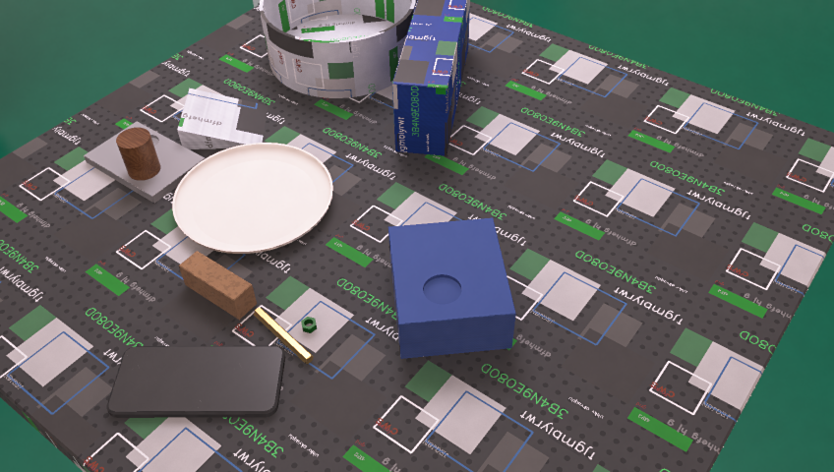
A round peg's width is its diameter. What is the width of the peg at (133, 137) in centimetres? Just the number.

3

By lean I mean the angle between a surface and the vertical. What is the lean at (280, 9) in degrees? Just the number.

1

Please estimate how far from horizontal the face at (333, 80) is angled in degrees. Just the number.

89

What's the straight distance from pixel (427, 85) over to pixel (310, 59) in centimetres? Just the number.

18

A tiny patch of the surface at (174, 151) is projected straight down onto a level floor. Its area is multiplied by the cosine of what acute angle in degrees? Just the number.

0

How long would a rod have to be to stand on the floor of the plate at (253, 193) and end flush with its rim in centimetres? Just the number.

1

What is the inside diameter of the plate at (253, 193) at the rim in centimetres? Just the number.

16

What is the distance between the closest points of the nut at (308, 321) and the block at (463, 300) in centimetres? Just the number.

7

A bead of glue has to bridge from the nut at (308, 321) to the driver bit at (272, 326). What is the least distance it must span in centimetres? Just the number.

1

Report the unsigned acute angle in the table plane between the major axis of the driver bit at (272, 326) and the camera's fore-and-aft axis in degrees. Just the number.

43

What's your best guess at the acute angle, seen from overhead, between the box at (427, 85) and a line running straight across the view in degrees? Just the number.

81

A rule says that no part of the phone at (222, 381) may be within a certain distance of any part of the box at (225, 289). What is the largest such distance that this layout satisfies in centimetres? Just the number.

3

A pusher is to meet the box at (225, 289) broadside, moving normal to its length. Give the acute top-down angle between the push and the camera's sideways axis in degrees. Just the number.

53

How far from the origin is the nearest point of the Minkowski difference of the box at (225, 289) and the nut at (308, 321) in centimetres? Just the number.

5

